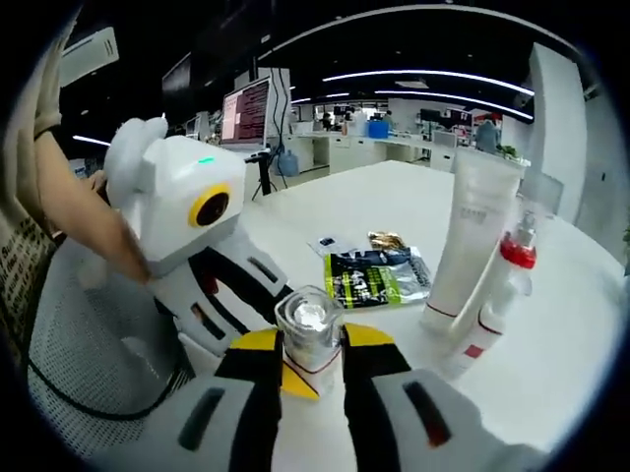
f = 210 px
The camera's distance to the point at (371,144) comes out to 2.4 metres.
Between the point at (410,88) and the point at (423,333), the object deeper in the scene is the point at (410,88).
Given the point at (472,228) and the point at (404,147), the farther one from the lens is the point at (404,147).
